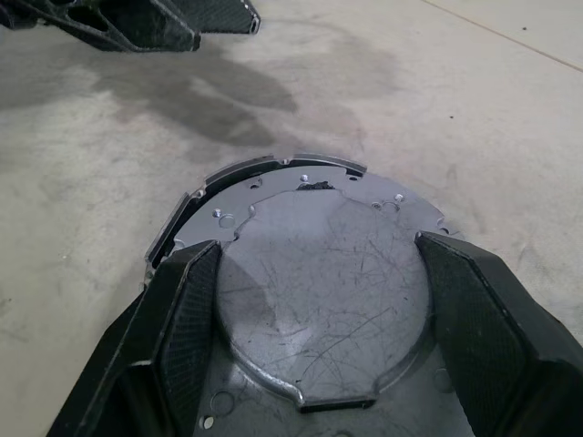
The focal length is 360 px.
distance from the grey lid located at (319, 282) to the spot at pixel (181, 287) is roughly 36 millimeters
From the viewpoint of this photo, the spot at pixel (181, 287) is 74 millimeters away.
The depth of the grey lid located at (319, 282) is 94 millimeters.
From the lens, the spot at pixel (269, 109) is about 172 millimeters away.
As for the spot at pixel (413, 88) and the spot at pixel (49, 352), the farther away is the spot at pixel (413, 88).
